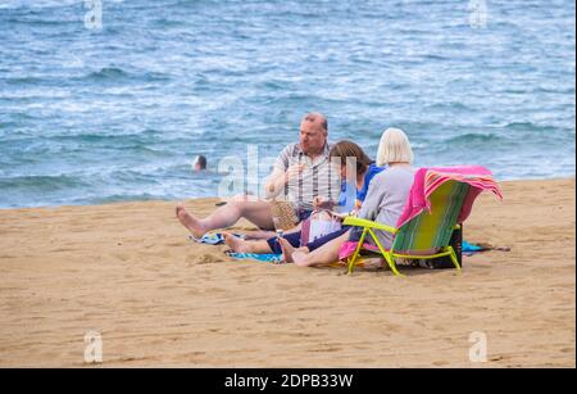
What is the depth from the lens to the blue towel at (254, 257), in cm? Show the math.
Edges: (226, 255), (282, 257)
Actual span parallel to the image plane ≈ 37.8 cm
Span in pixels = sqrt((282 - 226)^2 + (257 - 255)^2) = 56 px
Focal length ≈ 2190 px
Depth = focal length * actual span / span in pixels = 2190 * 37.8 / 56 = 1478.2 cm
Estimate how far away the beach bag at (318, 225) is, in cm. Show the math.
Edges: (300, 240), (340, 221)
Actual span parallel to the image plane ≈ 29.3 cm
Span in pixels = sqrt((340 - 300)^2 + (240 - 221)^2) = 44 px
Depth = focal length * actual span / span in pixels = 2190 * 29.3 / 44 = 1458.3 cm
